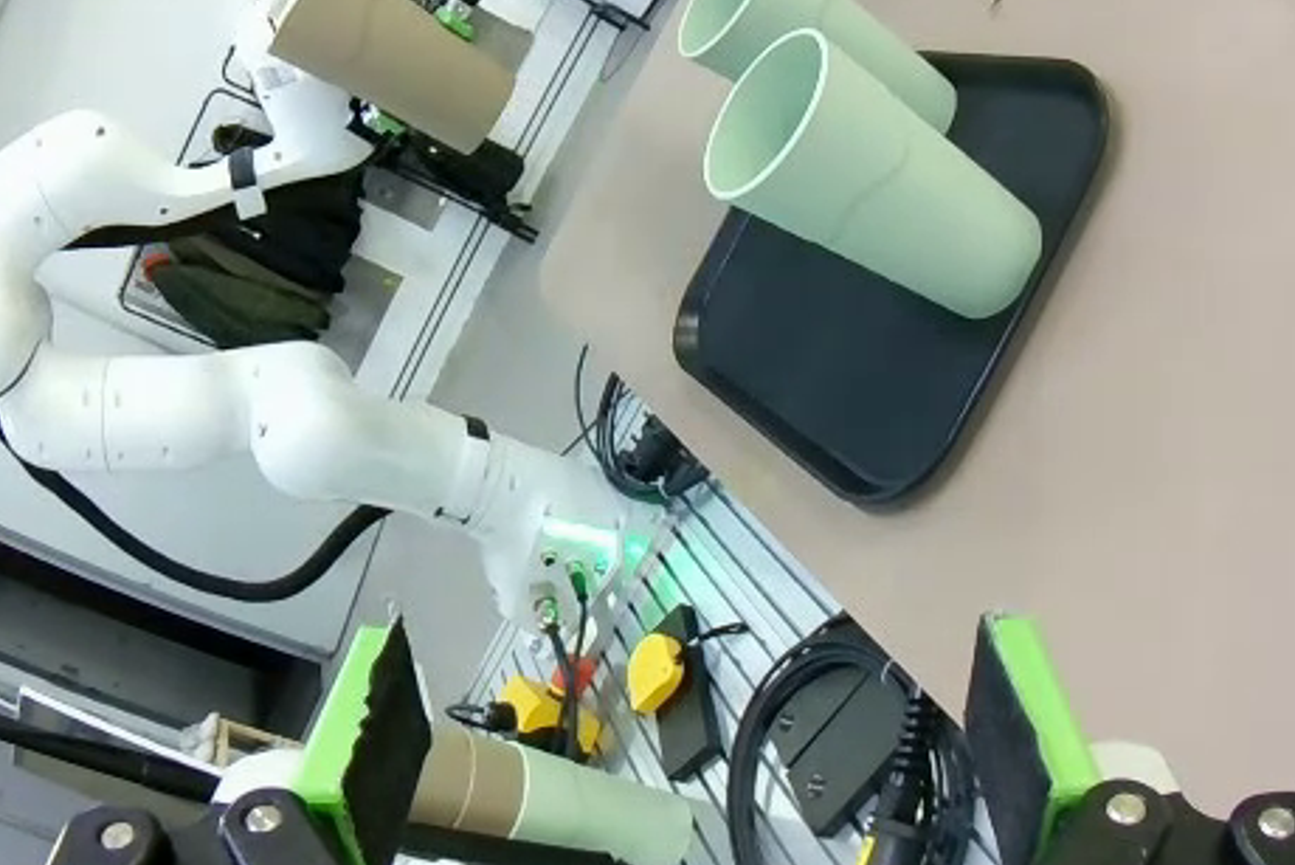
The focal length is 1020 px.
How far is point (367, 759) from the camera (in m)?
0.12
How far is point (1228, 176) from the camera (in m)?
0.41
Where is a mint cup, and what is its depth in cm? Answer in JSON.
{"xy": [812, 150], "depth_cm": 41.7}
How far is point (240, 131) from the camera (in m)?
3.79
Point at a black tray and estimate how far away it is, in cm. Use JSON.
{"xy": [848, 370], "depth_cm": 59.4}
